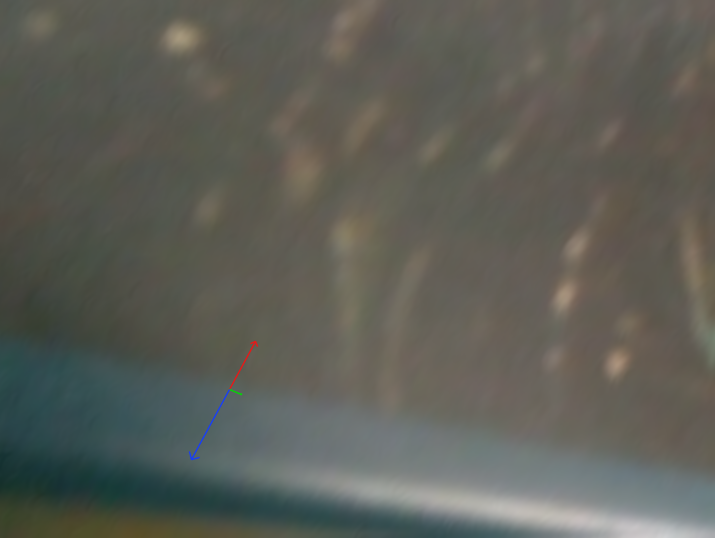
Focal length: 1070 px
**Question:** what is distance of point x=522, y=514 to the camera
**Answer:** 0.046 m

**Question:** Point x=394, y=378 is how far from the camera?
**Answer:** 0.046 m

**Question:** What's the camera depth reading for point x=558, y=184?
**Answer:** 0.054 m

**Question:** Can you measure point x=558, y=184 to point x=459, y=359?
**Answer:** 0.012 m

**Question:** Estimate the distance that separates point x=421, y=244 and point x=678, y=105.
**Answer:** 0.020 m

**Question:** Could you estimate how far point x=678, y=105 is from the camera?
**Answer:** 0.059 m

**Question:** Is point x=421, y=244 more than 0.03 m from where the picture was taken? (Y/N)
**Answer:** Y

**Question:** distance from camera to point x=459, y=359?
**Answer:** 0.048 m

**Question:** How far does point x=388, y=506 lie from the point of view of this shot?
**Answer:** 0.044 m

